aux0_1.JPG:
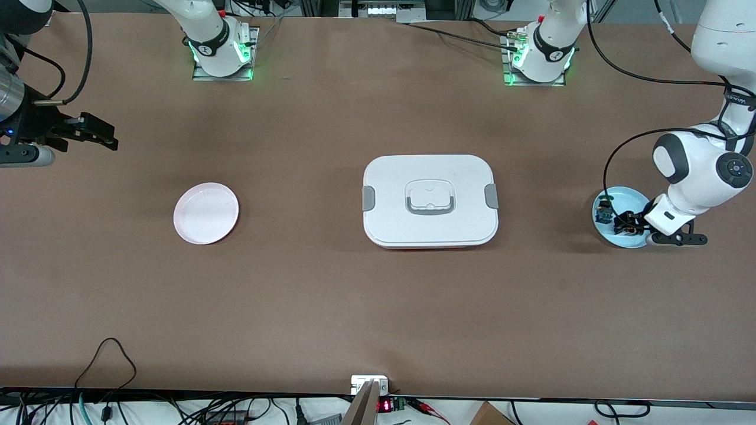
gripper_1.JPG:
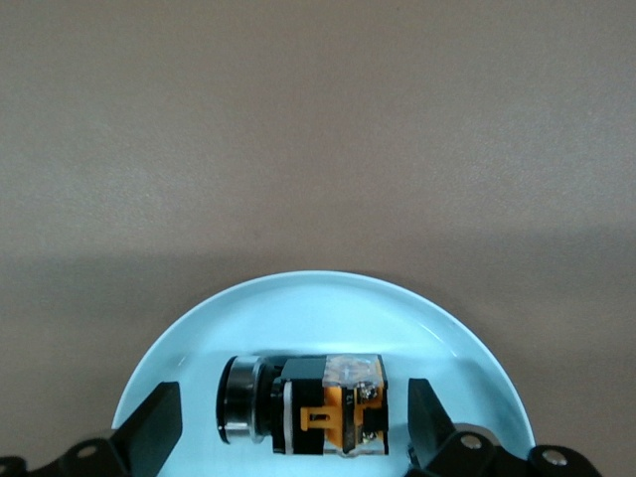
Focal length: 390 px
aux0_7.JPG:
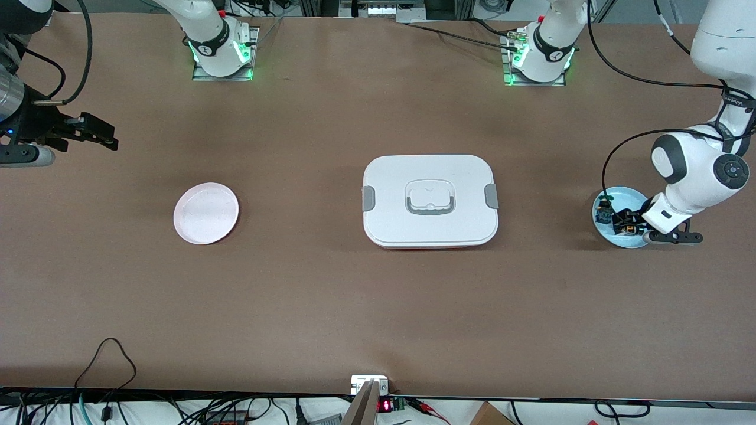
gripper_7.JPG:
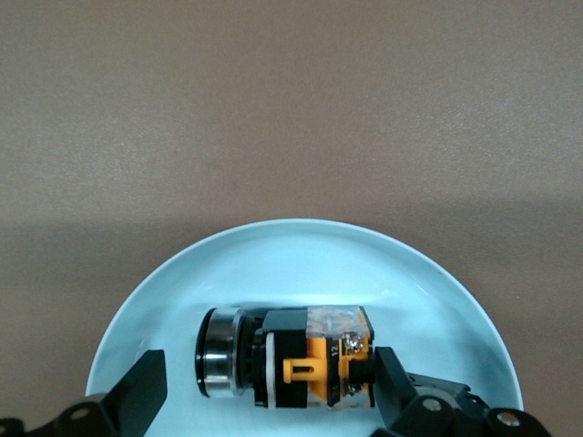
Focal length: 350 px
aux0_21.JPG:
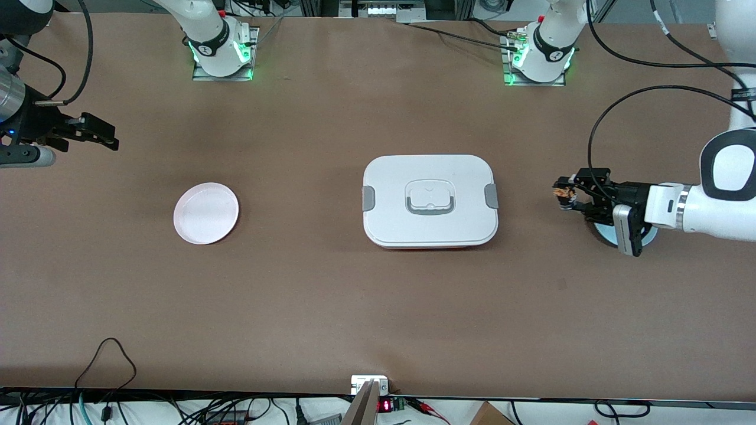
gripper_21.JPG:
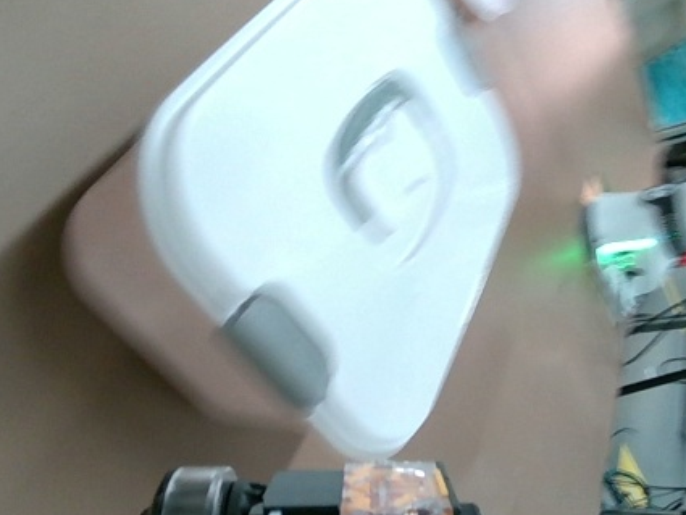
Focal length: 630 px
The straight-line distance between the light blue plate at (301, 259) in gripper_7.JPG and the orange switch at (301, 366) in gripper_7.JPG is 1.8 inches.
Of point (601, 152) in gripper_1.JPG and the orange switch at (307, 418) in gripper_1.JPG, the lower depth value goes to the orange switch at (307, 418) in gripper_1.JPG.
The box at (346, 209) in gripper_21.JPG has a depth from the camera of 14.2 inches.
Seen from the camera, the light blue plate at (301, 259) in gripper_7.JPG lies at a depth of 6.1 inches.
